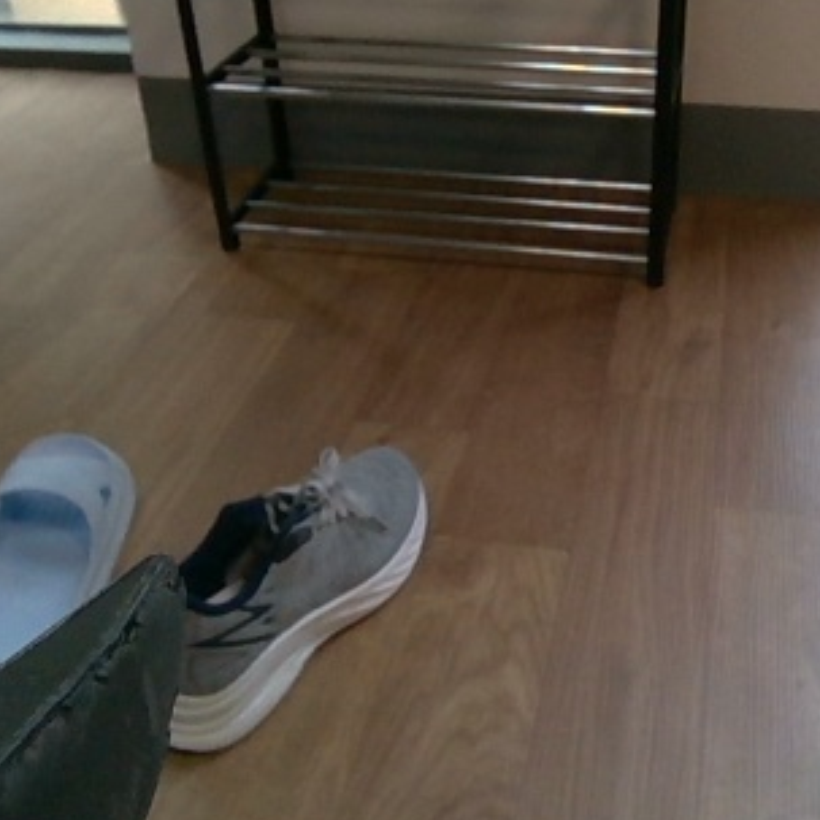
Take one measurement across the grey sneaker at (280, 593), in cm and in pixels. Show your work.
Physical size ~ 10.9 cm
Edges: (212, 524), (326, 641)
Size in pixels = sqrt((326 - 212)**2 + (641 - 524)**2) = 163 px
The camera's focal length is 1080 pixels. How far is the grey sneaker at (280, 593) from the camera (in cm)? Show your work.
Depth = focal length * physical size / size in pixels = 1080 * 10.9 / 163 = 72.2 cm
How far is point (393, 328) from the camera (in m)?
1.108
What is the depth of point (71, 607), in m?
0.731
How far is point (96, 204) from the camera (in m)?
1.346
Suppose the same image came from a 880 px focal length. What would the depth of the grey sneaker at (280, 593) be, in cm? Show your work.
Depth = focal length * physical size / size in pixels = 880 * 10.9 / 163 = 58.8 cm
